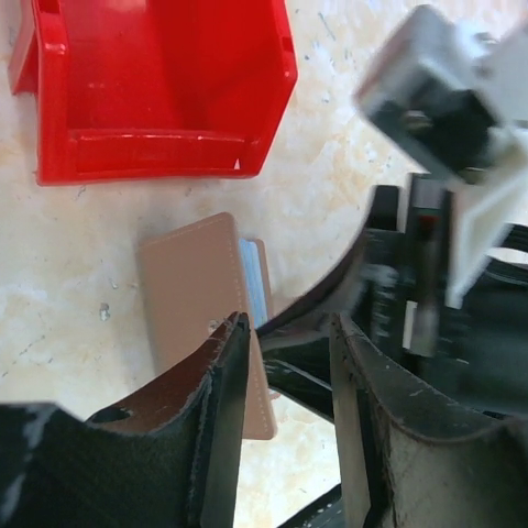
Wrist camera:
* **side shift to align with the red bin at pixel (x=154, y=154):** Left: 67 millimeters
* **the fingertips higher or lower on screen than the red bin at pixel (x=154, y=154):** Lower
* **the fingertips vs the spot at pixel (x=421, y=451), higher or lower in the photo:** Higher
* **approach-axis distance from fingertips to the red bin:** 112 millimeters
